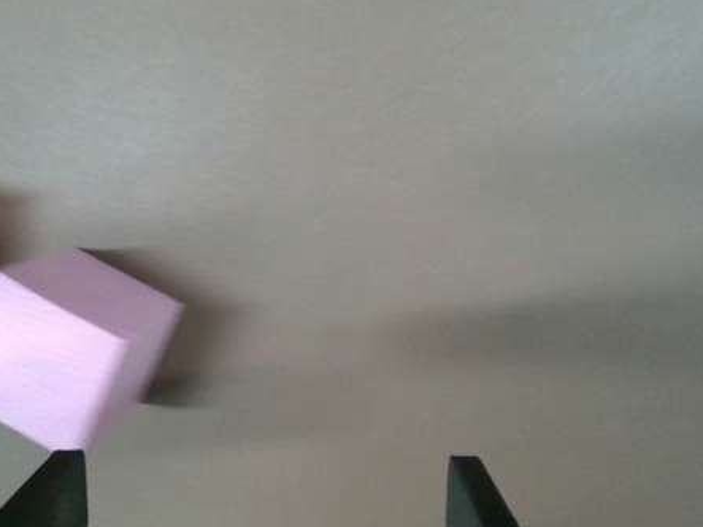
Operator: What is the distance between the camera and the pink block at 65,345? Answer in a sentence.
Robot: The range from the camera to the pink block at 65,345 is 23.6 centimeters.
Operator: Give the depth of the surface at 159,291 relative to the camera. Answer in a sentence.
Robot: The range from the camera to the surface at 159,291 is 29.5 centimeters.
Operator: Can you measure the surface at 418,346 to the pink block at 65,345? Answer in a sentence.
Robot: A straight line from the surface at 418,346 to the pink block at 65,345 would be 15.3 centimeters long.
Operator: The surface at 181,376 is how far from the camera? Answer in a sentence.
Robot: Measured from the camera, the surface at 181,376 is 30.2 centimeters away.
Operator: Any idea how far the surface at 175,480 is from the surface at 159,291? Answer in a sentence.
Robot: distance from the surface at 175,480 to the surface at 159,291 is roughly 10.1 centimeters
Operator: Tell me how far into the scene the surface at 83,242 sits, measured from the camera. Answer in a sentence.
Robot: As far as I can tell, the surface at 83,242 is 29.4 centimeters from the camera.
